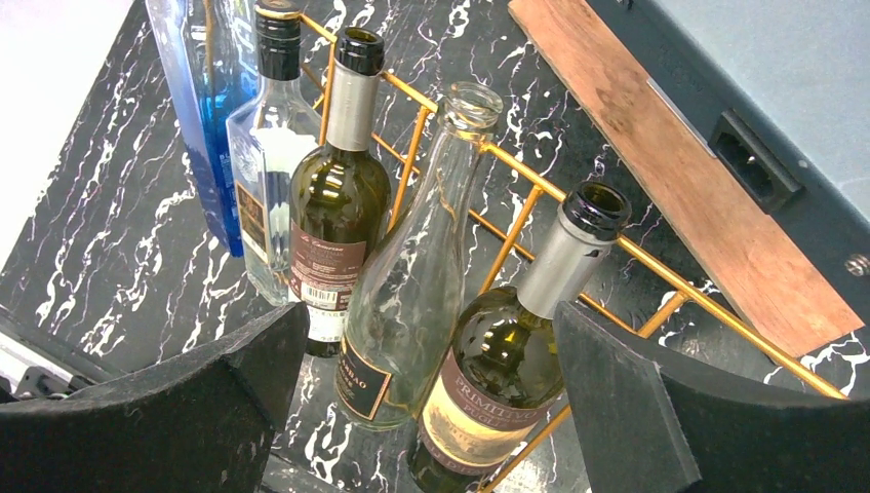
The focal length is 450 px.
Query: Could you work out how far sideways the hand must move to line up with the wine bottle at pixel (340, 187)?
(A) 55 millimetres to the left
(B) 55 millimetres to the right
Result: A
Query: How far do I shift left or right to line up with the wine rack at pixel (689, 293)?
(A) 121 millimetres to the left
(B) 121 millimetres to the right
Result: B
Query: How much does the wrist need to advance for the fingertips to be even with the wine rack?
(A) 55 millimetres
(B) 28 millimetres
(C) 14 millimetres
(D) 7 millimetres
Result: B
Query: How far is the wine bottle at pixel (340, 187) beyond where the jaws currently end, along the gripper axis?
(A) 144 millimetres
(B) 41 millimetres
(C) 63 millimetres
(D) 95 millimetres
Result: A
